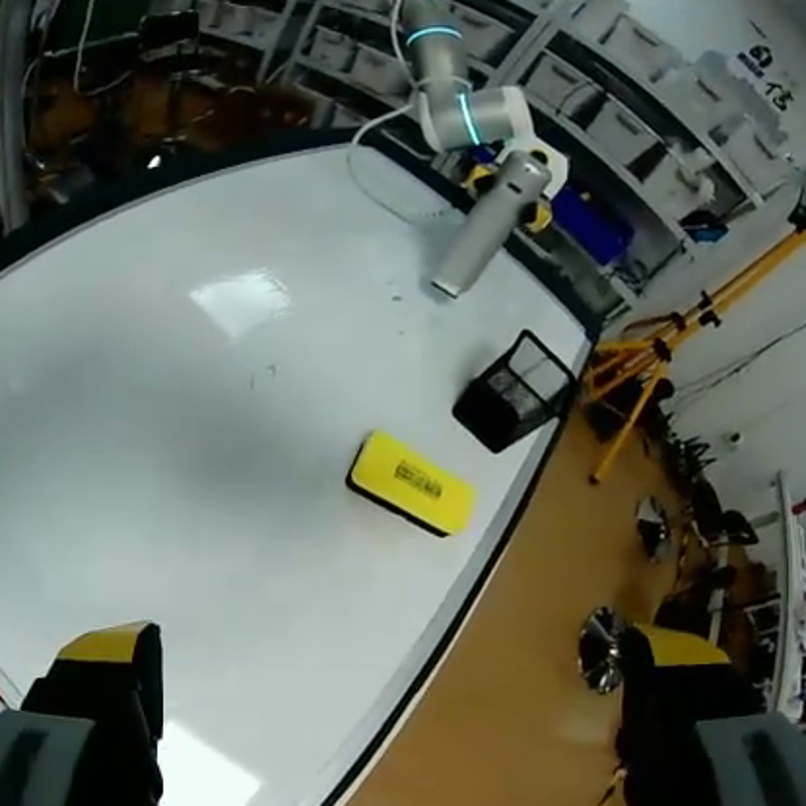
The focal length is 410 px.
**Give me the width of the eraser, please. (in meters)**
0.054

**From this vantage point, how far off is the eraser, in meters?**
0.349

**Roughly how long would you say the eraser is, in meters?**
0.117

